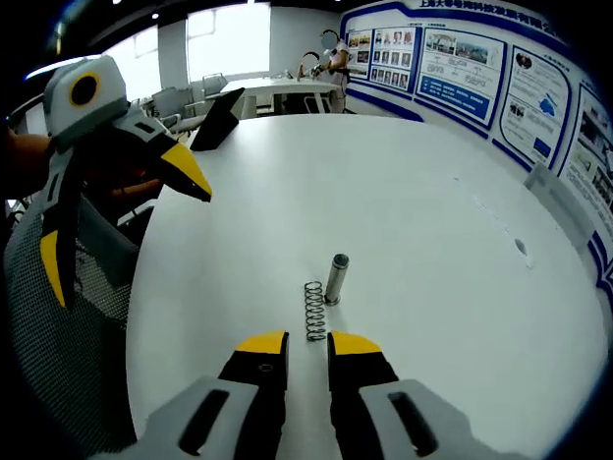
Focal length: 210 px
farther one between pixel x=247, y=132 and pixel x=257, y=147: pixel x=247, y=132
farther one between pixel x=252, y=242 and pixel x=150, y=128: pixel x=252, y=242
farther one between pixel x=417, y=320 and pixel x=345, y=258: pixel x=417, y=320
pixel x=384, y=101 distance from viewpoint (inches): 102
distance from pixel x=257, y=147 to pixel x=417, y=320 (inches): 16
